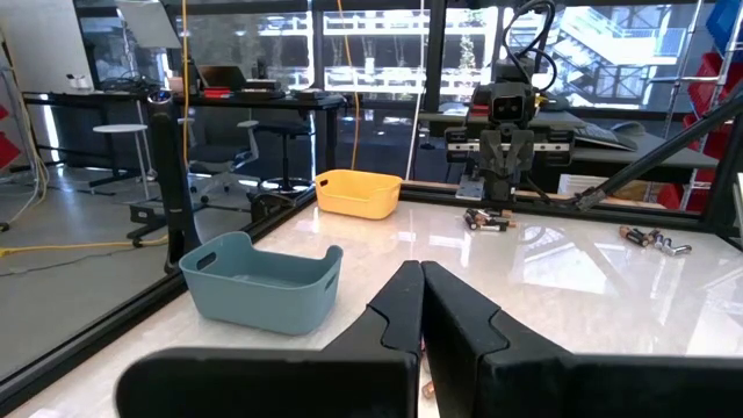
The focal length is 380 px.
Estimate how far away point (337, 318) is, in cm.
39.4
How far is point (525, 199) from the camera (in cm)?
74.6
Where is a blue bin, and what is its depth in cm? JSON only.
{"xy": [715, 28], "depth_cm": 188.3}
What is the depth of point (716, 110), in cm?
58.1
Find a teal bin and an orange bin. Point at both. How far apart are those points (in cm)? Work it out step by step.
Teal bin: pixel (261, 289), depth ≈ 33.8 cm
Orange bin: pixel (360, 187), depth ≈ 73.9 cm
Offset across the image ≈ 14.0 cm
Depth offset = 73.9 - 33.8 = 40.1 cm
Distance = √(offset across the image² + depth offset²) = √(14.0² + 40.1²) = 42.5 cm
